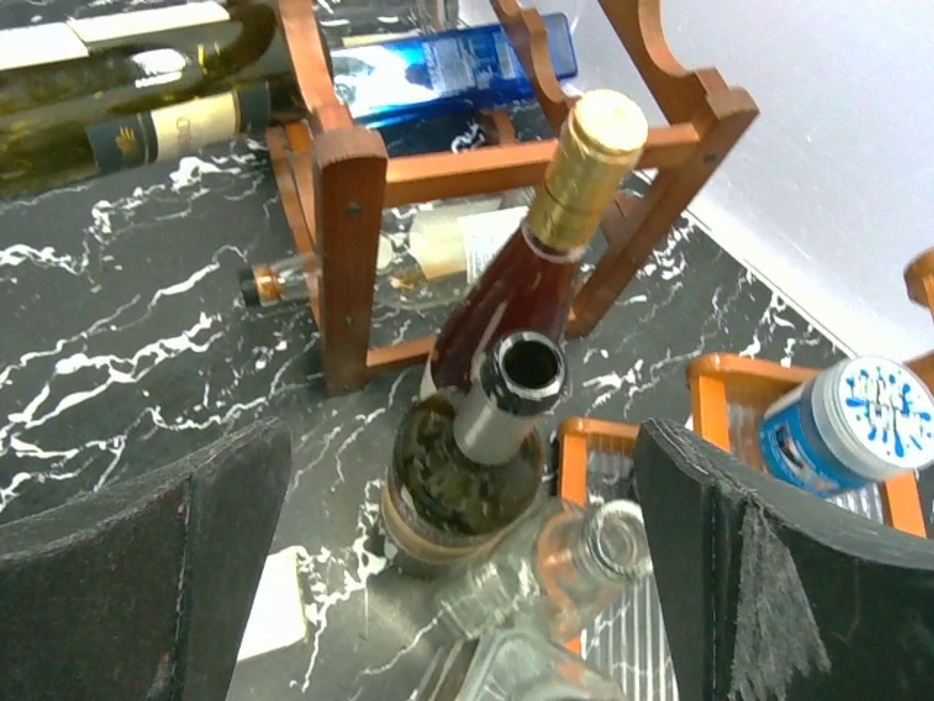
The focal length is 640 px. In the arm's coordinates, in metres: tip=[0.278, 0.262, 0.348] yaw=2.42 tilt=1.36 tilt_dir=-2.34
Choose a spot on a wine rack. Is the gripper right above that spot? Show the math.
Wine rack: pixel (352, 249)
Where the gripper would land: (387, 601)
Offset right in the image ≈ -0.038 m
Offset up in the image ≈ 0.141 m
Image right, in the arm's axes = (cos(yaw), sin(yaw)) = (cos(2.42), sin(2.42)) = (-0.751, 0.661)
Image up, in the arm's axes = (-sin(yaw), cos(yaw)) = (-0.661, -0.751)
Move = offset right × image right + offset up × image up = -0.038 × (-0.751, 0.661) + 0.141 × (-0.661, -0.751) = (-0.065, -0.131) m
Goal = tip + move = (0.278, 0.262) + (-0.065, -0.131) = (0.213, 0.131) m
Distance to move = √((-0.065)² + (-0.131)²) = 0.146 m
Lined up (within 0.02 m)? 0.146 ≥ 0.02, so no
